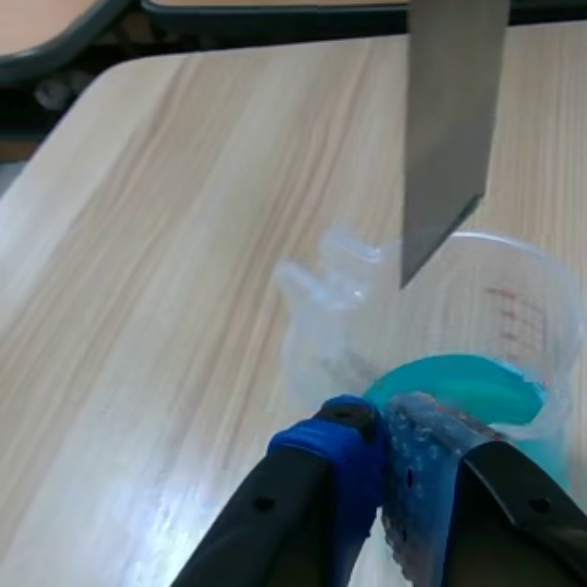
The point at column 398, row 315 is 6.4 centimeters above the table.
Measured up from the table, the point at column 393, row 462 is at 15.8 centimeters.
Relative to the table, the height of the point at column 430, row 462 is 16.7 centimeters.
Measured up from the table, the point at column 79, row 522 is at 0.0 centimeters.
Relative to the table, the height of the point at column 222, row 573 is 18.7 centimeters.
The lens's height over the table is 25.2 centimeters.
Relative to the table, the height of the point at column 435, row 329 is 5.6 centimeters.
